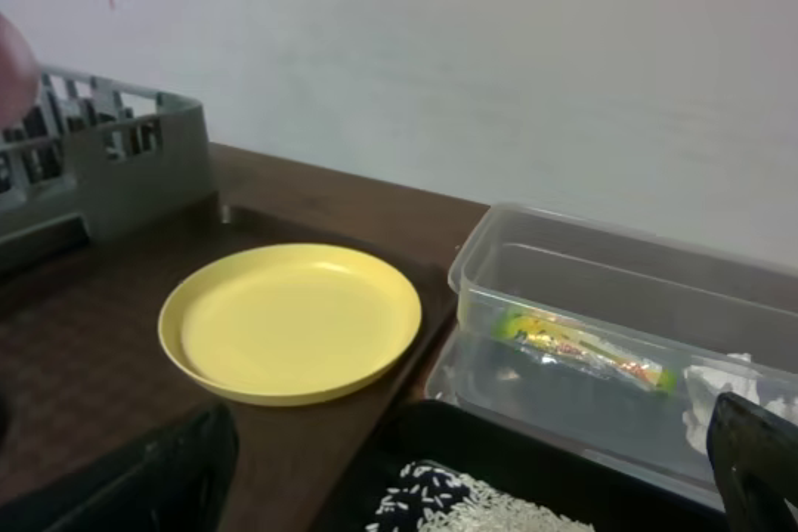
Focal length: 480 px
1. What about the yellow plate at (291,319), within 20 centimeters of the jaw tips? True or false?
false
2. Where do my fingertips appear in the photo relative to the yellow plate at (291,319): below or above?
below
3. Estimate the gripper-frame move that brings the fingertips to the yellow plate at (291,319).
left 13.5 centimeters, down 12.4 centimeters, forward 25.0 centimeters
